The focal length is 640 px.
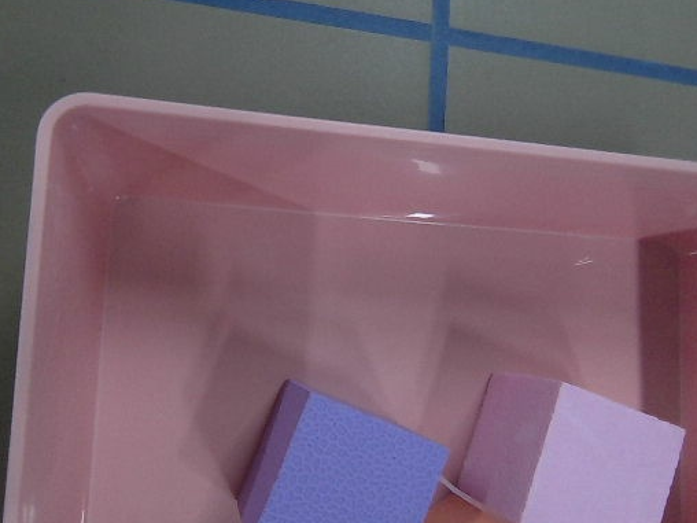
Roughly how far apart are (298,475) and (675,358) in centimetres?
23.6

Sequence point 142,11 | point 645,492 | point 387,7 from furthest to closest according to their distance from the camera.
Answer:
point 387,7, point 142,11, point 645,492

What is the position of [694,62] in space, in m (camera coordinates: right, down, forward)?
(0.203, -0.116, 0.384)

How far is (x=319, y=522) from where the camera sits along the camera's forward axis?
23.6 cm

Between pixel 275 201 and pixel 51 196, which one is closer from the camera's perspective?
pixel 51 196

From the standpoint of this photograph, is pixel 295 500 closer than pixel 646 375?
Yes

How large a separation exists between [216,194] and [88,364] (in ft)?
0.308

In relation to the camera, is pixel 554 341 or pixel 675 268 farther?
pixel 675 268

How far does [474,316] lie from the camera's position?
0.332 meters

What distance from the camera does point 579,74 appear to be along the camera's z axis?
0.364m

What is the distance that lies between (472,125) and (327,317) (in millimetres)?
130

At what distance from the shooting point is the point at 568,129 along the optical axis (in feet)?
1.176

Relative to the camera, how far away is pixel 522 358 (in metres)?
0.337

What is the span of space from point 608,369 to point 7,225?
311 millimetres

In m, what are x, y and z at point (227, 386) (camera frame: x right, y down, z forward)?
(-0.057, 0.059, 0.298)

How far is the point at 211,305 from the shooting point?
30.0 cm

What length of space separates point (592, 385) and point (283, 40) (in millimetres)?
242

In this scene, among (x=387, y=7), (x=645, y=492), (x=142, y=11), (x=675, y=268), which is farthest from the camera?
(x=675, y=268)

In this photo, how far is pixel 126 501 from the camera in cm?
28.2

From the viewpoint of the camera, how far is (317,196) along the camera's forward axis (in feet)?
0.969

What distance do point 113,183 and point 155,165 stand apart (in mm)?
32

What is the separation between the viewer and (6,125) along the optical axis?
0.287 m

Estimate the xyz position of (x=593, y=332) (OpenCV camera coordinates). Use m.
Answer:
(0.131, 0.038, 0.348)
